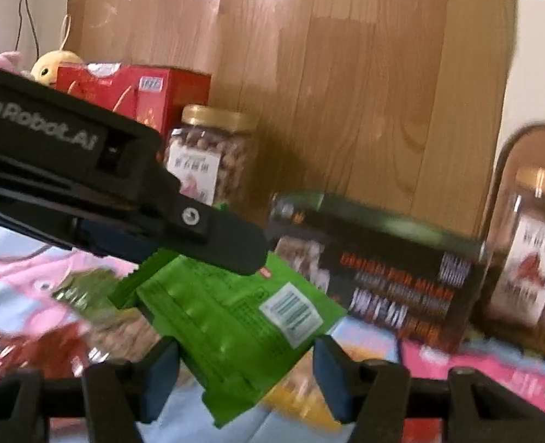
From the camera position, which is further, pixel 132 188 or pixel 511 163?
pixel 511 163

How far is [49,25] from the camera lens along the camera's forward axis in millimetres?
674

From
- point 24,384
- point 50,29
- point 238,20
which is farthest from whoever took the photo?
point 50,29

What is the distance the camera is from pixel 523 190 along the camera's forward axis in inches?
14.21

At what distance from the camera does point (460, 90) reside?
0.446 metres

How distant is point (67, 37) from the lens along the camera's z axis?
653mm

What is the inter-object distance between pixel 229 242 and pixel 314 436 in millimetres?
123

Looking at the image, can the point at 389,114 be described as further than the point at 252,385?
Yes

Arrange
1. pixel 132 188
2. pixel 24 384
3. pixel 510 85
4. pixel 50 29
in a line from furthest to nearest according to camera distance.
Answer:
pixel 50 29, pixel 510 85, pixel 132 188, pixel 24 384

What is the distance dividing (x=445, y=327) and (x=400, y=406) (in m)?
0.257

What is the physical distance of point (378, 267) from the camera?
0.324 m

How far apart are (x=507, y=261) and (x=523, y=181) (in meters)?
0.086

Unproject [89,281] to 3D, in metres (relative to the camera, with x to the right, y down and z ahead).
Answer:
(-0.141, 0.045, 0.290)

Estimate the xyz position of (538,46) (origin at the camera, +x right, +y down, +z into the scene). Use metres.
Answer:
(0.336, -0.223, 0.394)

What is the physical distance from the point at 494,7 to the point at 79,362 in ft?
1.835

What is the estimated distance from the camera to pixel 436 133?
46.9 cm

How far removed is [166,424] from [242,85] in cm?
47.5

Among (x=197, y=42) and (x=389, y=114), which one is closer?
(x=389, y=114)

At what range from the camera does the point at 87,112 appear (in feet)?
0.265

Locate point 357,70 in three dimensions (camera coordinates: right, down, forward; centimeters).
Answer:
(11.1, -19.3, 48.9)

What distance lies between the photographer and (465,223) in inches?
18.77

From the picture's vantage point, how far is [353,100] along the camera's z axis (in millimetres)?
499

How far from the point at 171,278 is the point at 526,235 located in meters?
0.353
